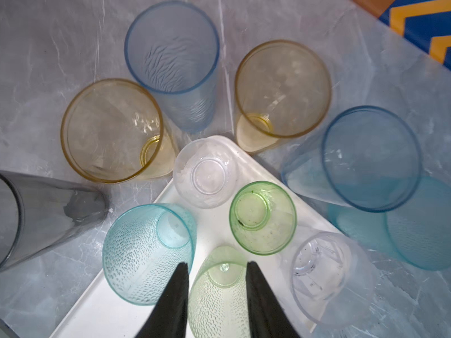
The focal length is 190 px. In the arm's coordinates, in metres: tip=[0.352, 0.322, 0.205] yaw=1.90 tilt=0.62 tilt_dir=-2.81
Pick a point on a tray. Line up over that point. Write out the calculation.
Tray: at (101, 316)
Going straight down, the gripper lands at: (218, 220)
Error right in the image ≈ -0.162 m
Error up in the image ≈ -0.119 m
Image right, in the arm's axes = (cos(yaw), sin(yaw)) = (cos(1.90), sin(1.90)) = (-0.323, 0.946)
Image up, in the arm's axes = (-sin(yaw), cos(yaw)) = (-0.946, -0.323)
Move = error right × image right + error up × image up = -0.162 × (-0.323, 0.946) + (-0.119) × (-0.946, -0.323) = (0.165, -0.115) m
New position = tip + move = (0.352, 0.322) + (0.165, -0.115) = (0.517, 0.207) m
Length of the move = √(0.165² + (-0.115)²) = 0.201 m
Already lined up (within 0.02 m)? 0.201 ≥ 0.02, so no
